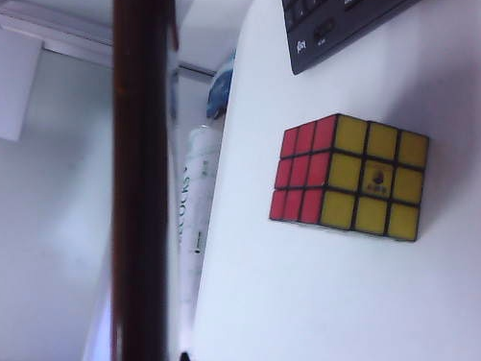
Input: Does the cube at x=349, y=173 stretch wider than 100mm?
Output: No.
Input: Compute the depth of the cube at x=349, y=173 in camera coordinates. Answer in millimetres. Just the number.
Output: 222
Input: real length of the cube at x=349, y=173, in millimetres? Just the number.
Output: 81
